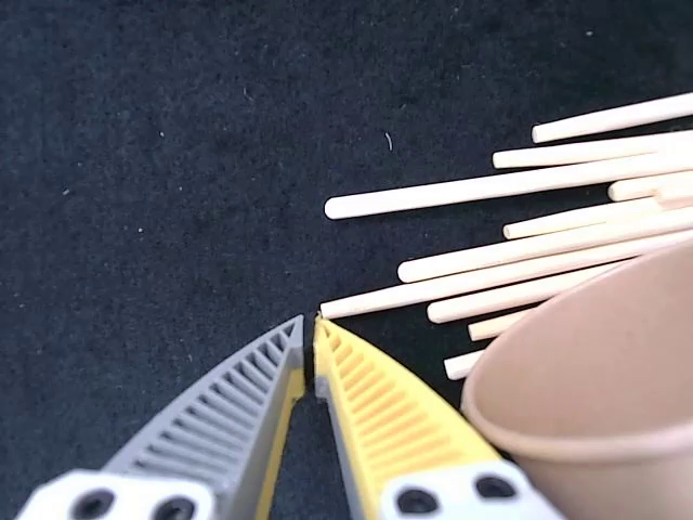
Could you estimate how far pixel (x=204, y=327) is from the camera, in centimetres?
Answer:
13
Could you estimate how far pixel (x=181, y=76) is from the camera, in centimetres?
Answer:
14
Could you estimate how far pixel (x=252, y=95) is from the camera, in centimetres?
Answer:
14
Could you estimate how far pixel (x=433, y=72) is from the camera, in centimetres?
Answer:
14
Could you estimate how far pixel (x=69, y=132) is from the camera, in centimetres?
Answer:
14
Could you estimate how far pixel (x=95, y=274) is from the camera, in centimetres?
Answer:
14
